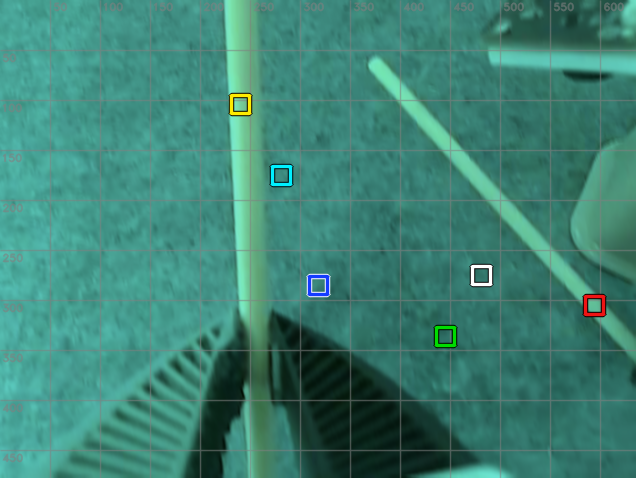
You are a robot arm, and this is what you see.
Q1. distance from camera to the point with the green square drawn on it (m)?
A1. 0.248

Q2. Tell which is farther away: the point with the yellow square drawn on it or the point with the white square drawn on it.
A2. point with the white square drawn on it

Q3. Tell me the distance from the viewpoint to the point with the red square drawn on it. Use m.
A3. 0.257

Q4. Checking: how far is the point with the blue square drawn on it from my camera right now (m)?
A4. 0.252

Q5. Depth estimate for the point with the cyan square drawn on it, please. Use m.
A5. 0.273

